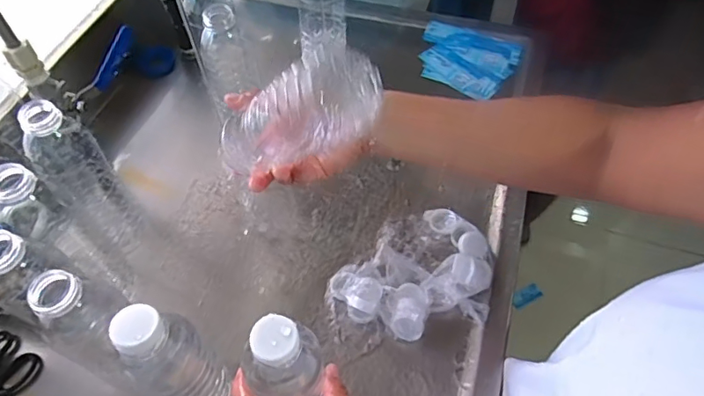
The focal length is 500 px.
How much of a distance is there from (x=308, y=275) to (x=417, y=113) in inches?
9.32

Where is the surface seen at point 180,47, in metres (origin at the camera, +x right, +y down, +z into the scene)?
(-0.261, -0.229, 0.768)

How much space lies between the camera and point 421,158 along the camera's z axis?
0.454 meters

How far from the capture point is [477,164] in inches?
17.44

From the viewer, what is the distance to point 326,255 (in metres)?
0.592

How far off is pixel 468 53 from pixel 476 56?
14 millimetres

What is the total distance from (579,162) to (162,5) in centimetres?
61.0

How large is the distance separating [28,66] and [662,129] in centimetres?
57.4

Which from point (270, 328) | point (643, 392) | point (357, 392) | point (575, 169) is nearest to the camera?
point (643, 392)

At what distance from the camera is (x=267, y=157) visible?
47.2cm

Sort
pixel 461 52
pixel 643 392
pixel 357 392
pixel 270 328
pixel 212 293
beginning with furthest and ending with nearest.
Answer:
pixel 461 52
pixel 212 293
pixel 357 392
pixel 270 328
pixel 643 392

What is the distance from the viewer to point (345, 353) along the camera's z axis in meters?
0.525

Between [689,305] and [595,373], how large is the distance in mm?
66

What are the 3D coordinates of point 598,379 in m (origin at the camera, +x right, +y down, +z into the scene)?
(0.143, 0.106, 0.293)

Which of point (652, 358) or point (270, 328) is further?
point (270, 328)

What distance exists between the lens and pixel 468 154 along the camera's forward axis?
442 millimetres

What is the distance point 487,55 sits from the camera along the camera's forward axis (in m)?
0.773

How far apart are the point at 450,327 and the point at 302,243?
0.195 meters

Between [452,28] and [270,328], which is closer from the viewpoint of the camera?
[270,328]

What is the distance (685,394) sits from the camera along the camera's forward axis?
242 mm

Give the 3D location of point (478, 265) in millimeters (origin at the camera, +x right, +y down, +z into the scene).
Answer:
(139, 74, 556)

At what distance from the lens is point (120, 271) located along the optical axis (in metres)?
0.567

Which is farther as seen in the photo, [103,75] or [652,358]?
[103,75]
